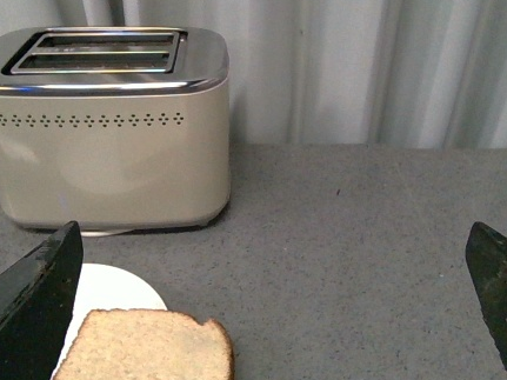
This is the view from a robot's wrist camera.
Is the bread still farther away than 10 in along the line the tool tip is pointing? Answer: No.
What translation, sideways and vertical only, points the jaws at the plate seen at x=106, y=287, in inches? Answer: 4.7 in to the left, 10.8 in down.
Would the plate seen at x=106, y=287 remain out ahead of the end effector after it moves 4 in forward? Answer: Yes.
Where does the bread sit laterally compared with the fingertips, in inches? Answer: 3.2 in to the left.
